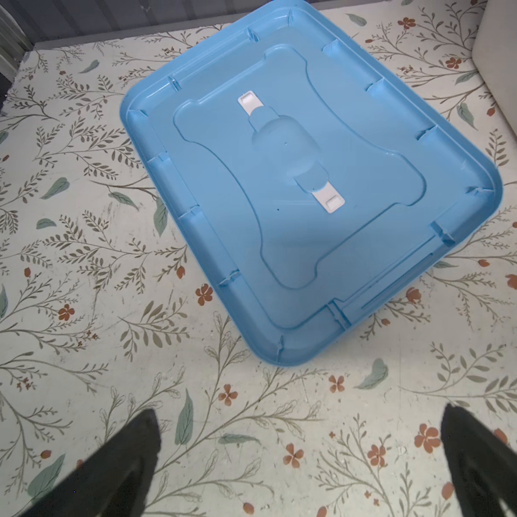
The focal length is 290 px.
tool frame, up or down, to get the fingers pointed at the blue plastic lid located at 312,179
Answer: Up
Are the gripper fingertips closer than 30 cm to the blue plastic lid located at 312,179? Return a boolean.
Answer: True
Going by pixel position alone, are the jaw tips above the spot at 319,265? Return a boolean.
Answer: False
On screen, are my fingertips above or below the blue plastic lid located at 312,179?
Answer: Below
